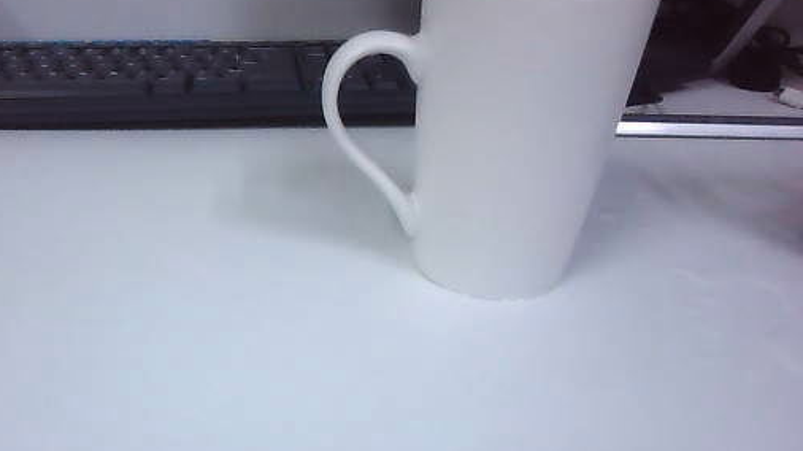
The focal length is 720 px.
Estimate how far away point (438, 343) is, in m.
0.285
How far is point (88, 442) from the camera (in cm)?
23.7
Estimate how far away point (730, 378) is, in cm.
27.0
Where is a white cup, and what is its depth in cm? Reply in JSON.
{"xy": [522, 118], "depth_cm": 25.9}
